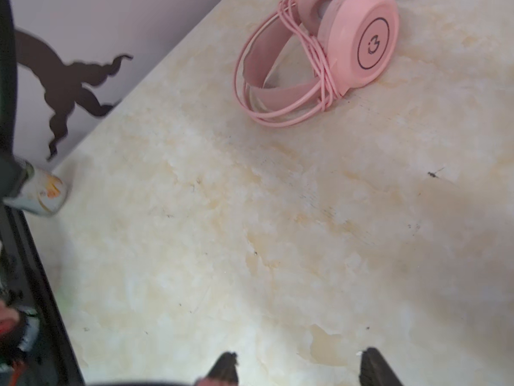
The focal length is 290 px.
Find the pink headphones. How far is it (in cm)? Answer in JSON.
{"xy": [345, 9], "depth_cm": 30.1}
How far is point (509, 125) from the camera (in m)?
0.296
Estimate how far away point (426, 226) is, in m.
0.281
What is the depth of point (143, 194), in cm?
42.4
